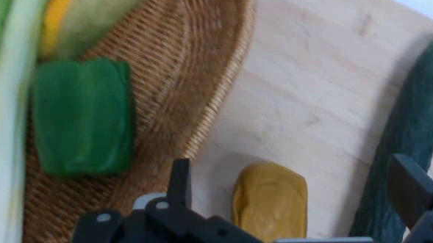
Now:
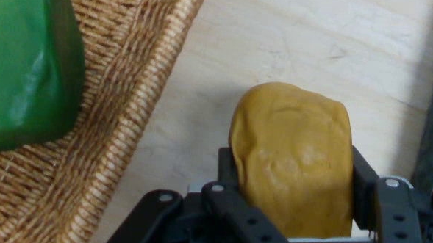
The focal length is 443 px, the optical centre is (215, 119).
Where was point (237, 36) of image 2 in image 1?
[243, 102]
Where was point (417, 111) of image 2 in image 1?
[364, 165]
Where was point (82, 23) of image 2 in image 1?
[135, 87]
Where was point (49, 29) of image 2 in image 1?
[126, 107]
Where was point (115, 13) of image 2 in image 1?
[157, 81]
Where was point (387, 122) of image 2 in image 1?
[343, 171]
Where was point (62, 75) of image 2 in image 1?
[131, 135]
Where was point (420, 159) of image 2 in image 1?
[363, 199]
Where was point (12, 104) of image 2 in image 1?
[102, 156]
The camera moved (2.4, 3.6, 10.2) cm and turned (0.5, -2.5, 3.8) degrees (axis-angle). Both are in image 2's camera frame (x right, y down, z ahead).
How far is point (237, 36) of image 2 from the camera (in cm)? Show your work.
Match in image 1: (243, 102)
Lens distortion: small
Corrected for the turn = (243, 102) rotated by (-0.5, 2.5, -3.8) degrees = (261, 103)
Disparity in y = 103 - 36 = 67 px
Pixels from centre = 103 - 119 = -16 px
Depth = (focal length * move down - pixels from centre * move ahead) / disparity = (443 * 3.6 - (-16) * 10.2) / 67 = (1594.8 - (-163.2)) / 67 = 1758 / 67 = 26.2 cm
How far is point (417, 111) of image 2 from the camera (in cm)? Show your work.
Match in image 1: (364, 165)
Lens distortion: small
Corrected for the turn = (364, 165) rotated by (-0.5, 2.5, -3.8) degrees = (389, 159)
Disparity in y = 159 - 111 = 48 px
Pixels from centre = 159 - 119 = 40 px
Depth = (focal length * move down - pixels from centre * move ahead) / disparity = (443 * 3.6 - 40 * 10.2) / 48 = (1594.8 - 408) / 48 = 1186.8 / 48 = 24.7 cm
